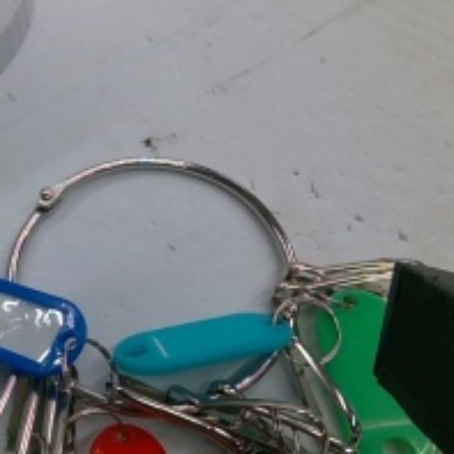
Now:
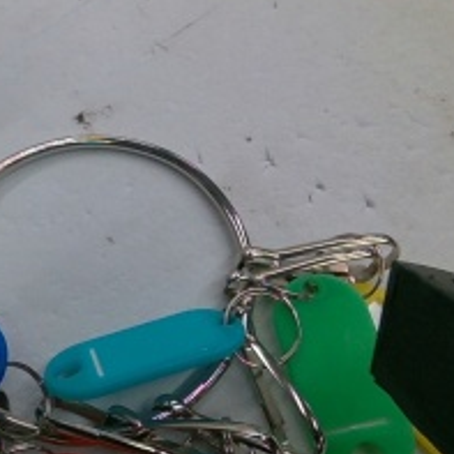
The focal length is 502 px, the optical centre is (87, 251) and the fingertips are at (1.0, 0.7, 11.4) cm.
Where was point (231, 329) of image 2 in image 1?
[279, 328]
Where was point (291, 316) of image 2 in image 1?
[332, 323]
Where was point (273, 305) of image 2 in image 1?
[315, 313]
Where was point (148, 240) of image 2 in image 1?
[205, 251]
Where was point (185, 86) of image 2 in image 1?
[241, 123]
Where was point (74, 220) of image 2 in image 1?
[141, 228]
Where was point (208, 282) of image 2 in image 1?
[258, 291]
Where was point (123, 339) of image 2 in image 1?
[181, 332]
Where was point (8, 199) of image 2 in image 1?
[83, 205]
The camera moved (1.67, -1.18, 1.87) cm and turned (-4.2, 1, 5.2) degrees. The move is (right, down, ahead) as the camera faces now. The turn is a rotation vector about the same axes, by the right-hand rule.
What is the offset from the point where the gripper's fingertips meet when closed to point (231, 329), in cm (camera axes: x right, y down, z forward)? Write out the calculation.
Match in image 1: (279, 328)
Lens distortion: small
Without the rotation = (279, 328) rotated by (4.2, -1, -5.2) degrees = (272, 273)
Disparity in y = 273 − 329 = -56 px
Pixels from centre = 273 − 251 = 22 px
Depth = (focal length × move down − pixels from centre × move ahead) ÷ disparity = (502 × (-1.18) − 22 × 1.87) ÷ (-56) = (-592.36 − 41.14) ÷ (-56) = -633.5 ÷ (-56) = 11.3 cm
Right of the camera = (x − centre x) × depth ÷ focal length = (231 − 87) × 11.3 ÷ 502 = 3.2 cm
Down from the camera = (y − centre y) × depth ÷ focal length = (329 − 251) × 11.3 ÷ 502 = 1.8 cm
From the fingertips = (right, down, depth) − fingertips = (3.2, 1.8, 11.3) − (1.0, 0.7, 11.4) = (2.2, 1.1, -0.1) cm
Would the fingertips close on that exact spot? maybe
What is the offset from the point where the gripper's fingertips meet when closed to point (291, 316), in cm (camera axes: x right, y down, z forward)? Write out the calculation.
Match in image 1: (332, 323)
Lens distortion: small
Without the rotation = (332, 323) rotated by (4.2, -1, -5.2) degrees = (324, 264)
Disparity in y = 264 − 316 = -52 px
Pixels from centre = 264 − 251 = 13 px
Depth = (focal length × move down − pixels from centre × move ahead) ÷ disparity = (502 × (-1.18) − 13 × 1.87) ÷ (-52) = (-592.36 − 24.31) ÷ (-52) = -616.67 ÷ (-52) = 11.9 cm
Right of the camera = (x − centre x) × depth ÷ focal length = (291 − 87) × 11.9 ÷ 502 = 4.8 cm
Down from the camera = (y − centre y) × depth ÷ focal length = (316 − 251) × 11.9 ÷ 502 = 1.5 cm
From the fingertips = (right, down, depth) − fingertips = (4.8, 1.5, 11.9) − (1.0, 0.7, 11.4) = (3.8, 0.8, 0.5) cm
Would the fingertips close on that exact spot? maybe
